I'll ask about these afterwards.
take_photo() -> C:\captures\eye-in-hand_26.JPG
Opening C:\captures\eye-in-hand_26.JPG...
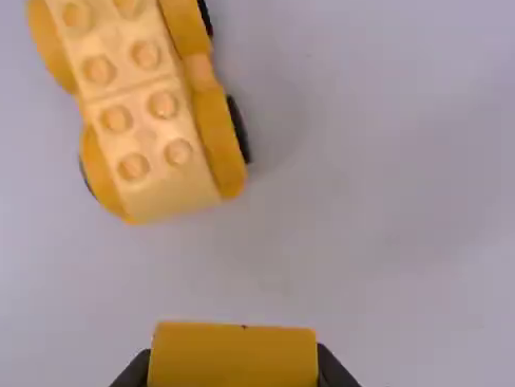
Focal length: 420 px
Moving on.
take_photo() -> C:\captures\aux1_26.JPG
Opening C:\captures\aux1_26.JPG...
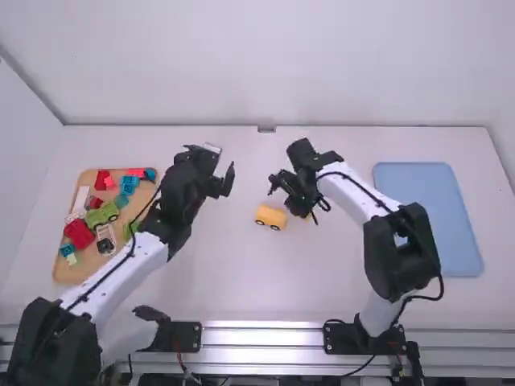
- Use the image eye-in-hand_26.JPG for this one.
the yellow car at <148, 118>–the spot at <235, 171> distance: 35 millimeters
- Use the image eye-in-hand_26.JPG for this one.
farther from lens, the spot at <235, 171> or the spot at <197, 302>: the spot at <197, 302>
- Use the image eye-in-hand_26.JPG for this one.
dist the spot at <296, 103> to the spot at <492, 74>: 78 millimeters
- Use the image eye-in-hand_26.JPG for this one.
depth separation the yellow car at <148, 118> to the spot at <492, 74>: 40 millimeters
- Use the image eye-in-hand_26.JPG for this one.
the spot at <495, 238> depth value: 186 millimeters
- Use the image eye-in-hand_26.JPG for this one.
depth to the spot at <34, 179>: 174 millimeters
